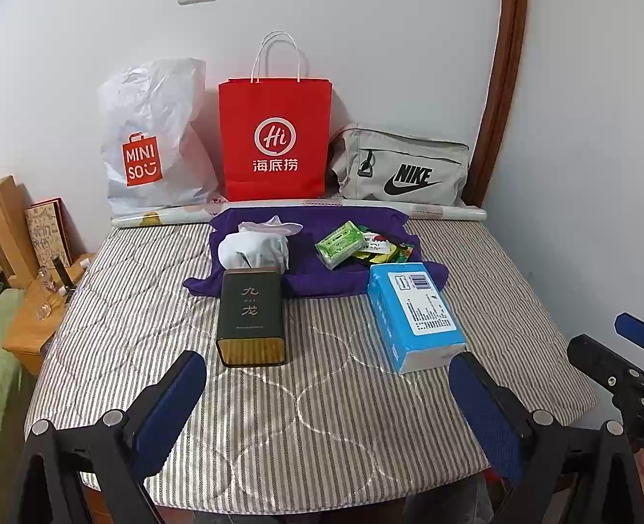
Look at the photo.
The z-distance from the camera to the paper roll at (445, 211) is 0.671 metres.
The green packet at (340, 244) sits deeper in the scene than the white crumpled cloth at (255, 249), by 0.079 metres.
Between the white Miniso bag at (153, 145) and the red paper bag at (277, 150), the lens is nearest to the white Miniso bag.
